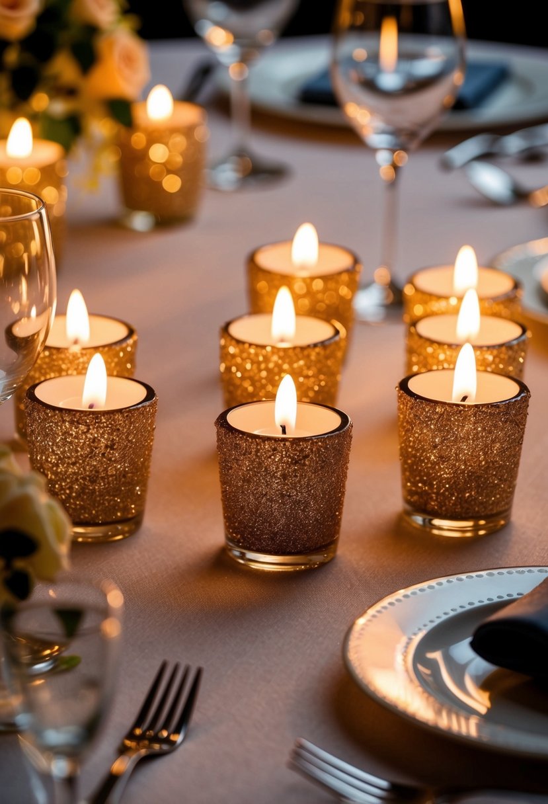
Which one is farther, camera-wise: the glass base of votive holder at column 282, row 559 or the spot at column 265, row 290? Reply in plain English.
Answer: Of the glass base of votive holder at column 282, row 559 and the spot at column 265, row 290, the more distant from the viewpoint is the spot at column 265, row 290.
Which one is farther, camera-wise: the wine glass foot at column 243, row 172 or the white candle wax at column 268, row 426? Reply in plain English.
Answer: Of the wine glass foot at column 243, row 172 and the white candle wax at column 268, row 426, the more distant from the viewpoint is the wine glass foot.
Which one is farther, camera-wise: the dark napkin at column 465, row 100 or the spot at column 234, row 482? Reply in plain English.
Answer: Of the dark napkin at column 465, row 100 and the spot at column 234, row 482, the more distant from the viewpoint is the dark napkin at column 465, row 100.
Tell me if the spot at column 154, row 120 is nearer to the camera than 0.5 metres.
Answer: no
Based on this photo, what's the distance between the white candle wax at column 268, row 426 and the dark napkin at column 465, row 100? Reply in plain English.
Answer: The distance of the white candle wax at column 268, row 426 from the dark napkin at column 465, row 100 is about 68.6 centimetres.
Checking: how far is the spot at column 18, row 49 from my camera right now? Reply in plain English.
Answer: Seen from the camera, the spot at column 18, row 49 lies at a depth of 115.6 centimetres.
